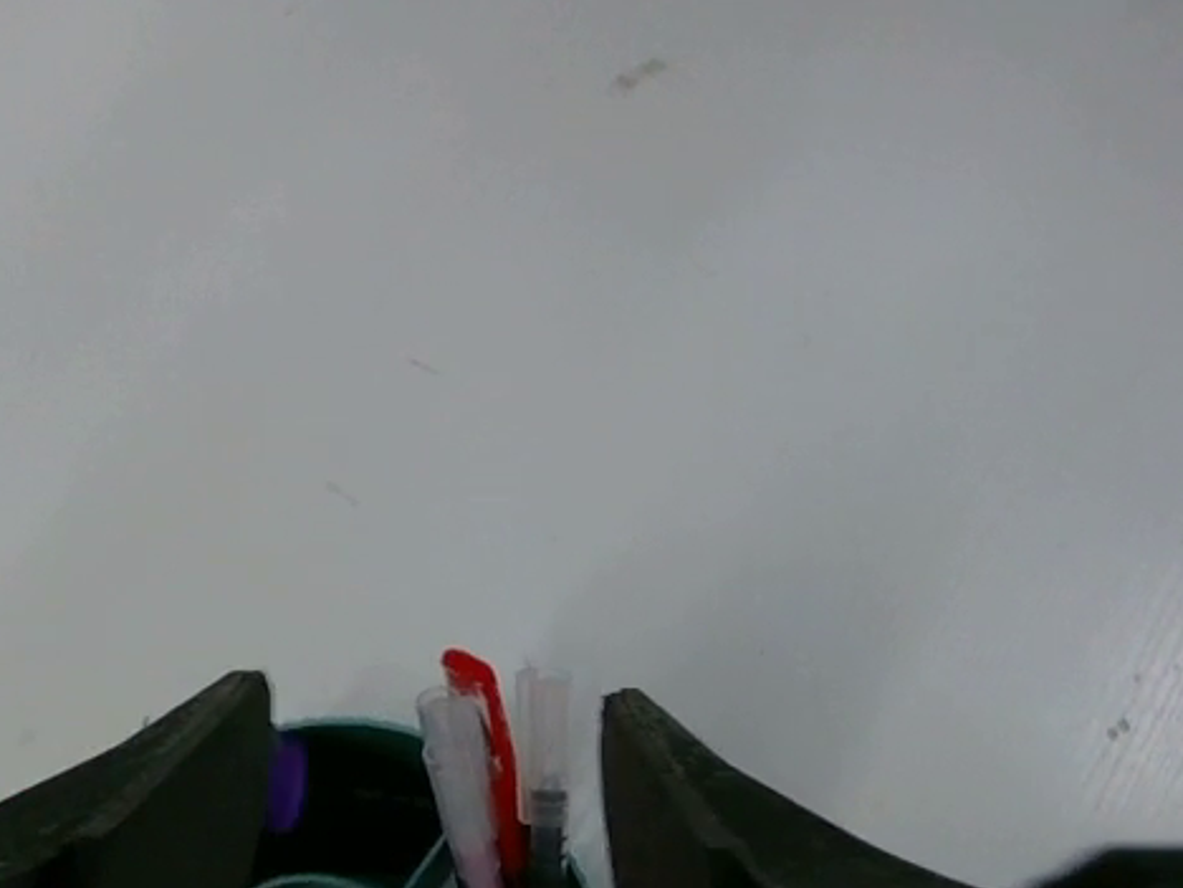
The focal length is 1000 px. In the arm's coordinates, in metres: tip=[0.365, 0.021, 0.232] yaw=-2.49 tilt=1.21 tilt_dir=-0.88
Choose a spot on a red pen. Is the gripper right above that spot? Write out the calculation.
Red pen: at (506, 785)
Going straight down, the gripper lands at: (483, 785)
Offset right in the image ≈ 0.005 m
Offset up in the image ≈ 0.001 m
Image right, in the arm's axes = (cos(yaw), sin(yaw)) = (cos(-2.49), sin(-2.49)) = (-0.795, -0.606)
Image up, in the arm's axes = (-sin(yaw), cos(yaw)) = (0.606, -0.795)
Move = offset right × image right + offset up × image up = 0.005 × (-0.795, -0.606) + 0.001 × (0.606, -0.795) = (-0.003, -0.004) m
Goal = tip + move = (0.365, 0.021) + (-0.003, -0.004) = (0.362, 0.017) m
Distance to move = √((-0.003)² + (-0.004)²) = 0.005 m
Lined up (within 0.02 m)? 0.005 < 0.02, so yes
